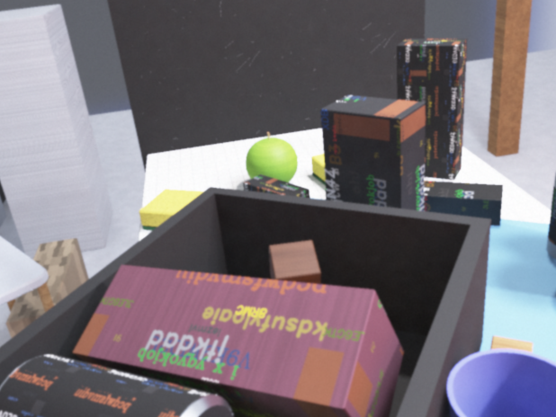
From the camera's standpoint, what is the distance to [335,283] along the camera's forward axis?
1.740 ft

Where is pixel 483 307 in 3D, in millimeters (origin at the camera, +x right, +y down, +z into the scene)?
(169, 82, 476)

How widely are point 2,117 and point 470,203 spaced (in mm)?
2185

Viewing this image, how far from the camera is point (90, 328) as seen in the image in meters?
0.38

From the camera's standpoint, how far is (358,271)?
0.51 m

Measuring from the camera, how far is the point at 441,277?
0.48m

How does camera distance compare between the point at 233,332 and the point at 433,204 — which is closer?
the point at 233,332

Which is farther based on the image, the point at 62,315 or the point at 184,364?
the point at 62,315

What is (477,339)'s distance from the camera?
1.508ft

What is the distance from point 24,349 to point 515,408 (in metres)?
0.31

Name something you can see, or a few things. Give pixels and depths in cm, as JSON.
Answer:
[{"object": "box", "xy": [443, 95], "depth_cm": 75.5}, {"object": "block", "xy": [294, 262], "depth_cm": 44.7}]

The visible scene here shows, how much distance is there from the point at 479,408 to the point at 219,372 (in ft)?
0.55

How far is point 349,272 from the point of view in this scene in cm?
51.7

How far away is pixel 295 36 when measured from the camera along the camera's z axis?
976mm

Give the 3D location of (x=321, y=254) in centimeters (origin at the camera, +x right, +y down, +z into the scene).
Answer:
(3.9, 4.2, 52.2)

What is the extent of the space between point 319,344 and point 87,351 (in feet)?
0.51

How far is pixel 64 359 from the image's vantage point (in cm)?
33.1

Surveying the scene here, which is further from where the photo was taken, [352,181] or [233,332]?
[352,181]
